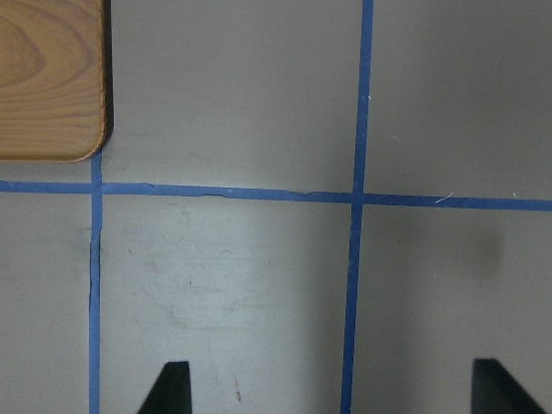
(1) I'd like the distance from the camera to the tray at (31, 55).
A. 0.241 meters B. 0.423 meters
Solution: B
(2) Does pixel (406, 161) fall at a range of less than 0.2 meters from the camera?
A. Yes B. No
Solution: B
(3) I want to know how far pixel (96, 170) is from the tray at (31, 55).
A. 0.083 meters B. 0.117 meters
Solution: B
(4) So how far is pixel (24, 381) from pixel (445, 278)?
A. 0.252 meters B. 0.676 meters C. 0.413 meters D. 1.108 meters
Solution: C
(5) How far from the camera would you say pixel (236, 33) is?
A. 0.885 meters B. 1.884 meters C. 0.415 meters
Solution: C
